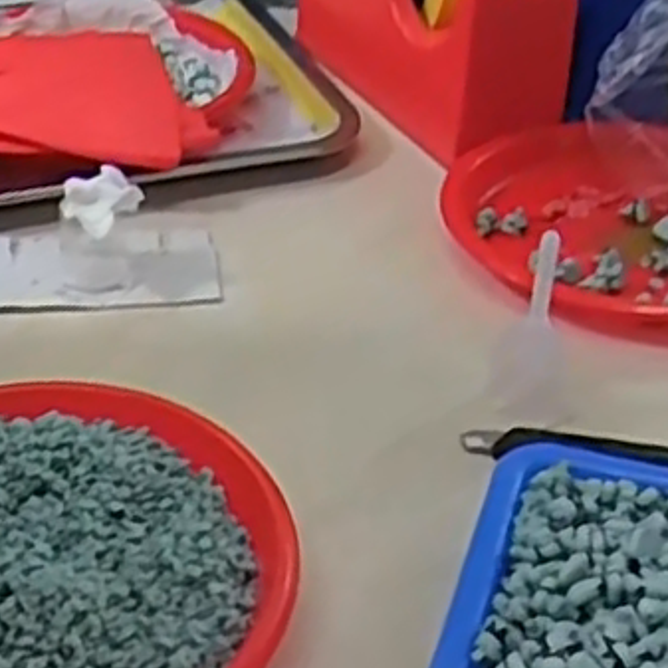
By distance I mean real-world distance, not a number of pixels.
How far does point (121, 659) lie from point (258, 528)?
70mm

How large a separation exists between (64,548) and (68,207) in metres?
0.188

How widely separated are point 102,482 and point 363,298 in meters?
0.172

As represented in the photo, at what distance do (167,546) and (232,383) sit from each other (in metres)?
0.122

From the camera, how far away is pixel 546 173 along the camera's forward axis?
634 mm

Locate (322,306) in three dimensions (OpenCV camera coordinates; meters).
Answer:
(-0.006, -0.013, 0.542)

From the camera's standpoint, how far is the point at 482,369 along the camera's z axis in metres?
0.499

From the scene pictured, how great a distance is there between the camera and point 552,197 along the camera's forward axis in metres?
0.634

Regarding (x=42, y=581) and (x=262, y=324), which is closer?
(x=42, y=581)

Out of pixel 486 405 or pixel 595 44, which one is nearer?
pixel 486 405

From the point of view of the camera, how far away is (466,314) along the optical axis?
53.3 cm

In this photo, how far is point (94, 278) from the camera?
0.560 meters

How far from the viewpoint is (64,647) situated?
14.25 inches

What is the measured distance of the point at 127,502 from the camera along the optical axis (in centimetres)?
42.0

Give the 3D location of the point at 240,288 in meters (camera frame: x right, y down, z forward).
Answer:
(-0.044, -0.021, 0.557)

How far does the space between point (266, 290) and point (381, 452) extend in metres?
0.116

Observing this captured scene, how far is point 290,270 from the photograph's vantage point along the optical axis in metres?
0.566

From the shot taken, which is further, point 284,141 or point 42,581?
point 284,141

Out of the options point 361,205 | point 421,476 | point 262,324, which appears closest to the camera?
point 421,476

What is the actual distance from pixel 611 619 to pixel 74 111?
1.287ft

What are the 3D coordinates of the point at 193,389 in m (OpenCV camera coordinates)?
(-0.059, 0.023, 0.492)

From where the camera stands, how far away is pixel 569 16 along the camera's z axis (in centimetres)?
62.9

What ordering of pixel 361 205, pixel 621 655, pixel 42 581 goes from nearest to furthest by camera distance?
pixel 621 655 → pixel 42 581 → pixel 361 205
